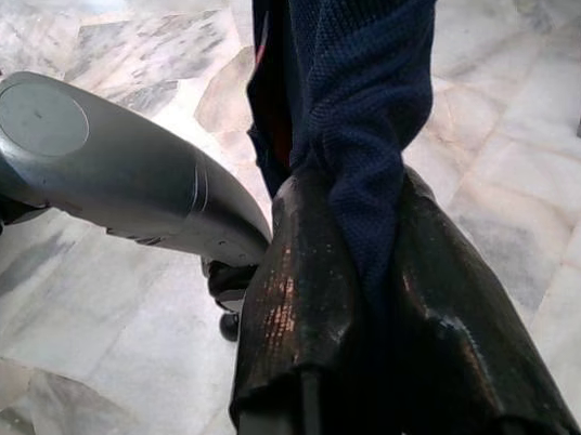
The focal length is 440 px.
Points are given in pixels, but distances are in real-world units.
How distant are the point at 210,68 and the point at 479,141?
28.18 inches

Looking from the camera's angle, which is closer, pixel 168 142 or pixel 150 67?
pixel 168 142

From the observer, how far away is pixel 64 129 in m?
0.268

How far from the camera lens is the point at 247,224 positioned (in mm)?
406

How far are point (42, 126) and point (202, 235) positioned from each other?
5.80 inches

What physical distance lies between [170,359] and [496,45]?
100.0 centimetres

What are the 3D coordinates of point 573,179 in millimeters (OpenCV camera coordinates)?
(562, -76, 839)

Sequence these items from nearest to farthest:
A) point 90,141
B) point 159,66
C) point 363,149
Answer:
point 363,149
point 90,141
point 159,66

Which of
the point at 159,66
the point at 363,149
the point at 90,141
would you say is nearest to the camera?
the point at 363,149

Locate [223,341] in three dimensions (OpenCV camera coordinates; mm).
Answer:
(-126, 237, 840)

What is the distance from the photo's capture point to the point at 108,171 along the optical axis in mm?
283

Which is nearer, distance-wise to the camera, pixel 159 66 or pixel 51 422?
pixel 51 422

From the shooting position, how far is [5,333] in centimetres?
94.2

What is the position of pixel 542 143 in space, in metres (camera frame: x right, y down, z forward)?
(0.521, -0.153, 0.877)

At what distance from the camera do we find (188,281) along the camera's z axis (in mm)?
922

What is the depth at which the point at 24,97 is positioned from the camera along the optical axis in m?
0.260

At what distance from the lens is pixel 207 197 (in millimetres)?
348

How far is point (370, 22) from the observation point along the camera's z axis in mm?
65

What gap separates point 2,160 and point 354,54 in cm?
25.1

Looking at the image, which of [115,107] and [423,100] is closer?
[423,100]

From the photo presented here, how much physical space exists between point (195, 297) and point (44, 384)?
0.331m

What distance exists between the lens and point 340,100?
0.068 m

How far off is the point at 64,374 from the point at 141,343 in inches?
6.32
